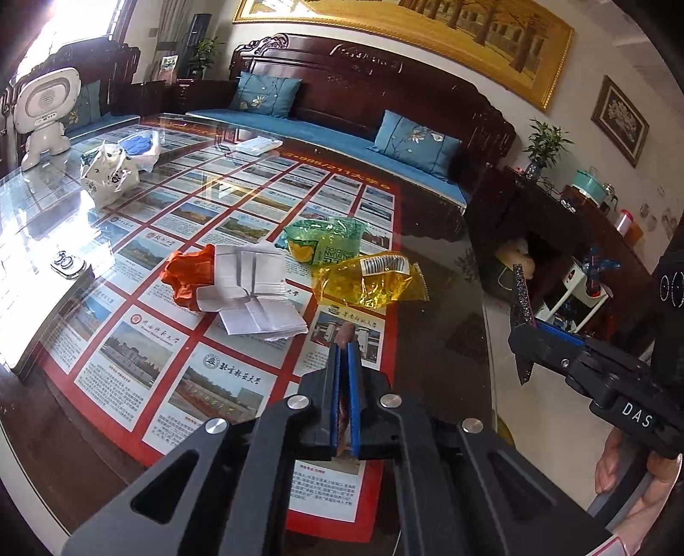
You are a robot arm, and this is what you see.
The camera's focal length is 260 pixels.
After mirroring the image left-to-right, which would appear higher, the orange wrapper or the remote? The remote.
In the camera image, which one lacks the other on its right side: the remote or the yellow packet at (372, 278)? The yellow packet.
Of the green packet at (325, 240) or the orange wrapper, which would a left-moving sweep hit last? The orange wrapper.
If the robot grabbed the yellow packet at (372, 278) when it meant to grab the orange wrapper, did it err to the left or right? Right.
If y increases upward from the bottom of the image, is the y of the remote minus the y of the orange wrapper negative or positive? Positive.
